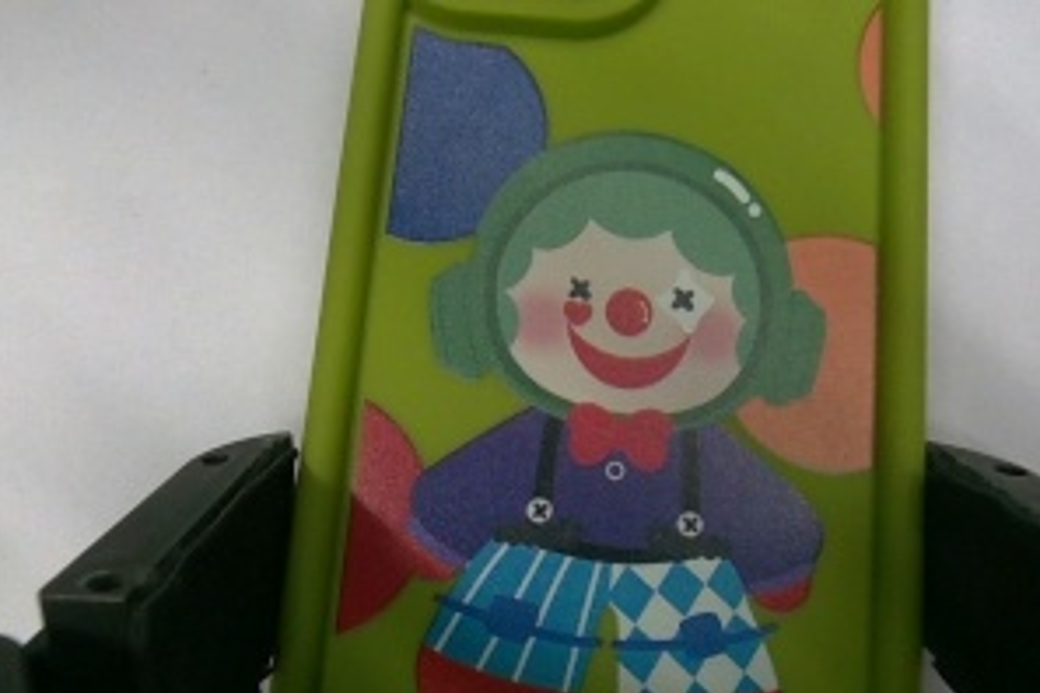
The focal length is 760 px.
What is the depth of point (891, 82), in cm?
8.7
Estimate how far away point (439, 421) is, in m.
0.082
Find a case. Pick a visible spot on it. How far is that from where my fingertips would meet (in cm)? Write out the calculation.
Where the fingertips would meet: at (581, 464), depth ≈ 11.2 cm
Case: at (621, 435), depth ≈ 8.1 cm
Ahead = object depth − fingertip depth = 8.1 − 11.2 = -3.1 cm
Right of the fingertips ≈ 0.2 cm
Down from the fingertips ≈ -0.5 cm
Straight-line distance = √(ahead² + right² + down²) = √((-3.1)² + 0.2² + (-0.5)²) = 3.1 cm
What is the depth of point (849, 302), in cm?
8.3
